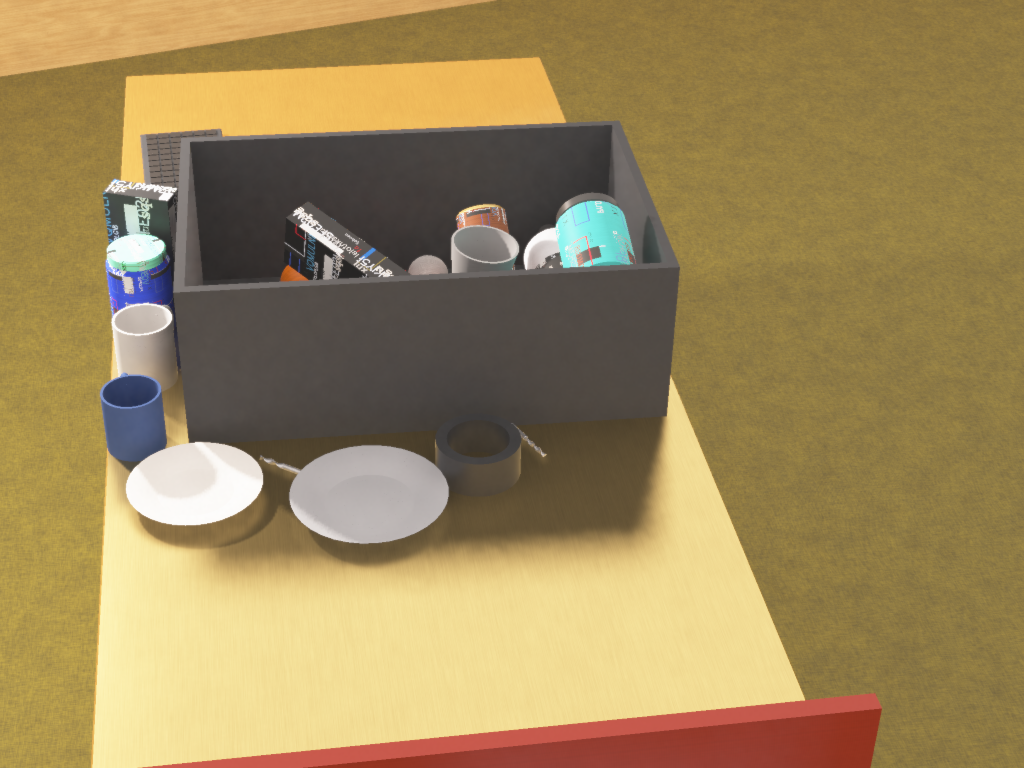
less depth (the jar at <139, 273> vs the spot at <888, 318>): The jar at <139, 273>
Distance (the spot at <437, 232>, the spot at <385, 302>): 1.4 ft
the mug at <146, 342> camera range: 7.2 ft
